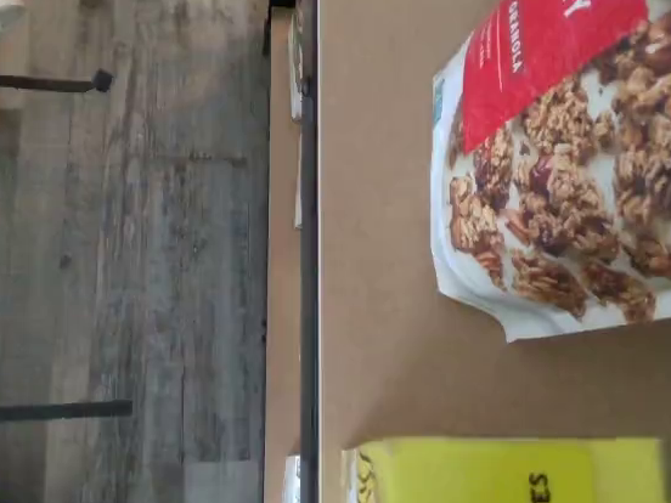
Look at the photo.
Prompt: Compare pixel (9, 139) with pixel (336, 218): which one is closer to the camera? Reply in plain English.
Response: Pixel (336, 218).

Prompt: How far is pixel (278, 464) to pixel (9, 139)? No need to be exact. Reply in plain English.
Response: About 59 cm.

Prompt: Which one is closer up, pixel (178, 195) or pixel (348, 192)? Reply in plain English.
Response: It's pixel (348, 192).

